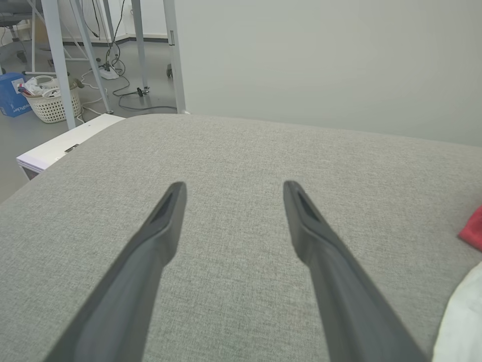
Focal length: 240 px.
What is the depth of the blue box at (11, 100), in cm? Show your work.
True span ≈ 21.0 cm
Endpoints: (4, 74), (16, 116)
Span in pixels = sqrt((16 - 4)^2 + (116 - 74)^2) = 44 px
Depth = focal length * true span / span in pixels = 240 * 21.0 / 44 = 114.5 cm
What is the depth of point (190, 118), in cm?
43.0
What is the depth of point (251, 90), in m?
0.626
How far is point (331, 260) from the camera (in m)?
0.068
